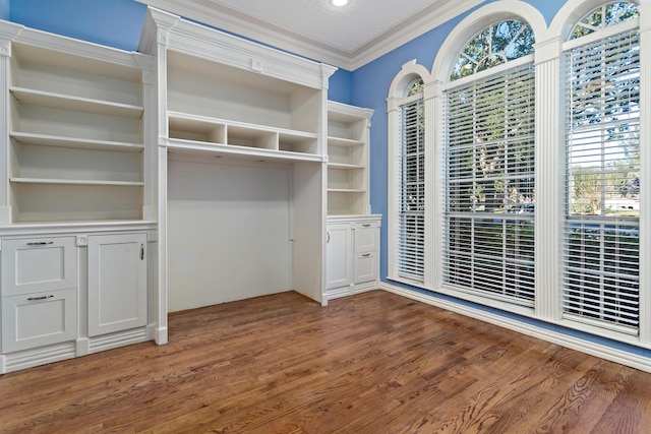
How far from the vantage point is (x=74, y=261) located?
247cm

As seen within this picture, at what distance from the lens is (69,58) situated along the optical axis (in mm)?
2637

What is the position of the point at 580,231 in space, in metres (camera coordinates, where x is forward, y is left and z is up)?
(2.65, -2.12, -0.12)

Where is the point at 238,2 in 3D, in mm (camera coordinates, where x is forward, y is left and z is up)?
(3428, 935, 2308)

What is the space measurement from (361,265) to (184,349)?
2.37 meters

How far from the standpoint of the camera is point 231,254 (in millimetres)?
3777

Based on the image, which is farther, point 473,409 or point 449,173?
point 449,173

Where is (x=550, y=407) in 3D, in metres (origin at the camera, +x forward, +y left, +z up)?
(1.88, -1.33, -1.12)

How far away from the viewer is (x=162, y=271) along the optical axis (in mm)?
2732

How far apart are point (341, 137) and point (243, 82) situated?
1.63m

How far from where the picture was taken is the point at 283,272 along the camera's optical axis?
4.20 metres

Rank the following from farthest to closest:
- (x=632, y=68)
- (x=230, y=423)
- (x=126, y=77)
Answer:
(x=126, y=77)
(x=632, y=68)
(x=230, y=423)

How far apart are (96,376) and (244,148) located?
2157 millimetres

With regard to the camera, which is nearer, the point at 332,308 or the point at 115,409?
the point at 115,409

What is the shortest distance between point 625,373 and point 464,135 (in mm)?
2411

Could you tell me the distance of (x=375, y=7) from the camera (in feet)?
11.7

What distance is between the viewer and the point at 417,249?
4.03 meters

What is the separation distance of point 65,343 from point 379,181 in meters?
3.69

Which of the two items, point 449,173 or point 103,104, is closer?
point 103,104

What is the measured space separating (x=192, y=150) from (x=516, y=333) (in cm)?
343

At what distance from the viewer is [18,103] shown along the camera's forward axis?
2623mm

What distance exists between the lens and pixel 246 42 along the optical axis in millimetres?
3074

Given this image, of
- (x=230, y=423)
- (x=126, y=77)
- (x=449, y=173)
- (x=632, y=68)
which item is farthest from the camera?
(x=449, y=173)
